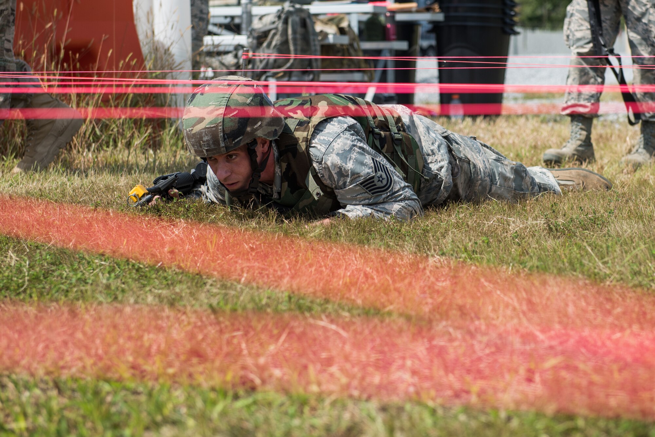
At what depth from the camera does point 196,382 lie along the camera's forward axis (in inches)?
141

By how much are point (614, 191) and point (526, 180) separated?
591 mm

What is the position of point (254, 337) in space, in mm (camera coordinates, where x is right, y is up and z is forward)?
(-228, -374, 4055)

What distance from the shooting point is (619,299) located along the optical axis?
179 inches

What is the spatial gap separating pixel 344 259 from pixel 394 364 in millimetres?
2027

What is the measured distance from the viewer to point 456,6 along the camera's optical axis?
60.9 feet

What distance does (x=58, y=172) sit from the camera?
9648 mm

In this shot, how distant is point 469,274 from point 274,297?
902 mm

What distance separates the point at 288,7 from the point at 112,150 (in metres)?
4.57

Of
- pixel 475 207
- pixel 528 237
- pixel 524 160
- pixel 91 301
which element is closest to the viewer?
pixel 91 301

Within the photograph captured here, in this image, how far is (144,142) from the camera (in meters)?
11.8

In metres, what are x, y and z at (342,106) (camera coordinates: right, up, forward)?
(0.08, 0.58, 6.68)

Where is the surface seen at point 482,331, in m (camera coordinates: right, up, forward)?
(0.49, -0.36, 4.12)

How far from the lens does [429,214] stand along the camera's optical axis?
7.20 metres

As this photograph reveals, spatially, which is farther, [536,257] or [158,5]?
[158,5]

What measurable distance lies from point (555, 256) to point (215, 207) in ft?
7.86

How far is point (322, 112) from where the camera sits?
6578 millimetres

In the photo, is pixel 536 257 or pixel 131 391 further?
pixel 536 257

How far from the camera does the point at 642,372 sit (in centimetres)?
350

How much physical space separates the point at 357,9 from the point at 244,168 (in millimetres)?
12446

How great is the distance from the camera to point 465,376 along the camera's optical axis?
3.52 meters

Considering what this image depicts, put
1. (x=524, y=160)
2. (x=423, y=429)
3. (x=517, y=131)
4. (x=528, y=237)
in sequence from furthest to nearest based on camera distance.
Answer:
(x=517, y=131) → (x=524, y=160) → (x=528, y=237) → (x=423, y=429)

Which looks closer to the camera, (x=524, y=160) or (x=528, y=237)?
(x=528, y=237)
